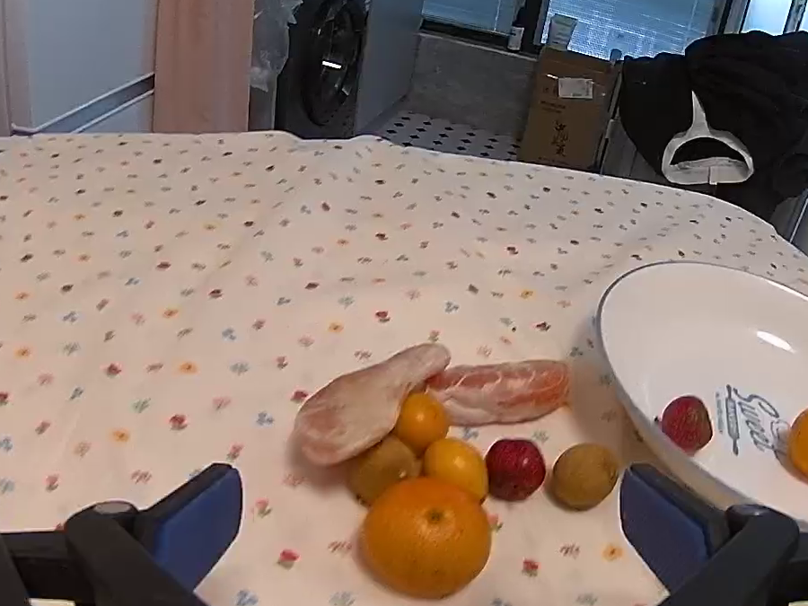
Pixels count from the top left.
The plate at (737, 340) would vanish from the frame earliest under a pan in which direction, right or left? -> left
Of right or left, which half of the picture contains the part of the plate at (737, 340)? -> right
